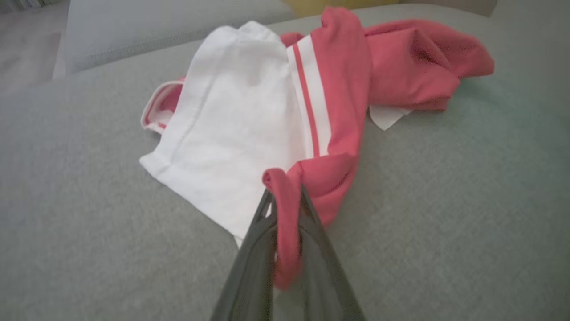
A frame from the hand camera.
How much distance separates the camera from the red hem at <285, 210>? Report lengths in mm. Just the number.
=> 79
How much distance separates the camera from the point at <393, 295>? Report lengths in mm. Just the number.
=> 107
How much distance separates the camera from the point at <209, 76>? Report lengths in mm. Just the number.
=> 138
